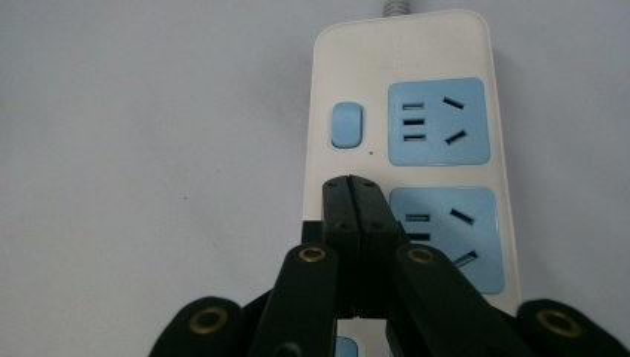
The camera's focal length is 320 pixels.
In this photo, of the spot at pixel 300,258 and the spot at pixel 315,88, the one closer to the camera is the spot at pixel 300,258.
In this image, the depth of the spot at pixel 372,89 is roughly 12.6 cm.
Of the spot at pixel 498,124 and the spot at pixel 147,206, the more remote from the camera is the spot at pixel 147,206.
